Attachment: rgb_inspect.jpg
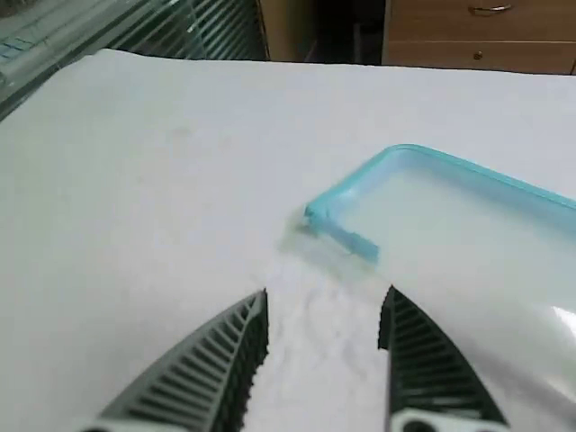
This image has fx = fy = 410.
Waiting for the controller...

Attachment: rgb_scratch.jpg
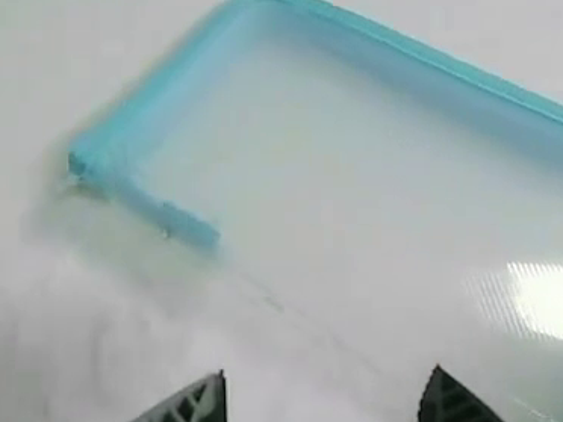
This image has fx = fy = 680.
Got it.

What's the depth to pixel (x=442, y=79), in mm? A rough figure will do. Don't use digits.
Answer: Two hundred ninety-four millimetres
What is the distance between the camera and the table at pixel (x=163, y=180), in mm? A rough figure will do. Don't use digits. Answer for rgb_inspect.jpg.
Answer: Three hundred eighty-one millimetres
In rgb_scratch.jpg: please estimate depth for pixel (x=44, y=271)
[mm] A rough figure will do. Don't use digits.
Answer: Two hundred sixty-two millimetres
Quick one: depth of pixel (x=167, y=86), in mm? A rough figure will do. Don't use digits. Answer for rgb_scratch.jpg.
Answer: Two hundred ninety-one millimetres
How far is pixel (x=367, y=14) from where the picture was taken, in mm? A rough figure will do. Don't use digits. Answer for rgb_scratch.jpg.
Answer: Three hundred eight millimetres
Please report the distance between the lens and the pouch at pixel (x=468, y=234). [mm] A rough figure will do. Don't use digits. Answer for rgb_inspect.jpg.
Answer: Two hundred eighty-seven millimetres
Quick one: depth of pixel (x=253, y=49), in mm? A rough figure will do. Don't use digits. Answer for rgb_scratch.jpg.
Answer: Three hundred one millimetres
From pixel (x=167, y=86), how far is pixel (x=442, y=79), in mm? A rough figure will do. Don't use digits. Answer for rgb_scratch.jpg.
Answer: One hundred sixteen millimetres
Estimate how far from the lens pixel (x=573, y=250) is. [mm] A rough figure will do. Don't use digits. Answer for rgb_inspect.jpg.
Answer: Two hundred sixty-six millimetres
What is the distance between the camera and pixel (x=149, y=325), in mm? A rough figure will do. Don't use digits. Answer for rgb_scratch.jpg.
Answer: Two hundred fifty-three millimetres
